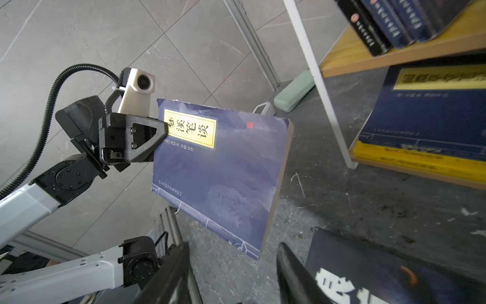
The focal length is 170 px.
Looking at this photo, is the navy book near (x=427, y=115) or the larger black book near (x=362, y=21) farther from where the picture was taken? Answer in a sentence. From the camera's viewpoint, the farther of the navy book near (x=427, y=115) and the larger black book near (x=362, y=21) is the navy book.
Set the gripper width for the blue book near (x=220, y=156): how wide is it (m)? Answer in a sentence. The true width of the blue book near (x=220, y=156) is 0.125 m.
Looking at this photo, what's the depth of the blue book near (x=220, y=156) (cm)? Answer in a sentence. The depth of the blue book near (x=220, y=156) is 18.7 cm.
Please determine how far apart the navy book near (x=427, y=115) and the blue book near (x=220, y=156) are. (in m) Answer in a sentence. Measured point to point, the navy book near (x=427, y=115) and the blue book near (x=220, y=156) are 0.277 m apart.
